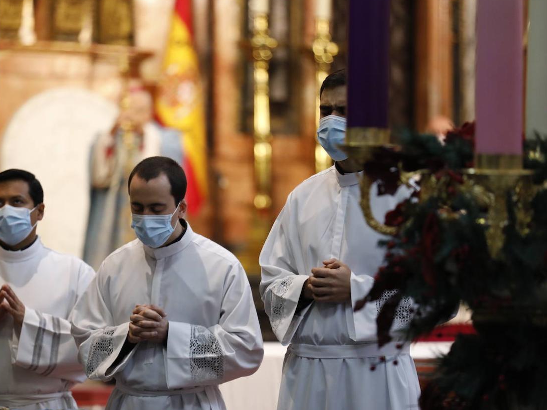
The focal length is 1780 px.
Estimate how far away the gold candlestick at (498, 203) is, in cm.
455.5
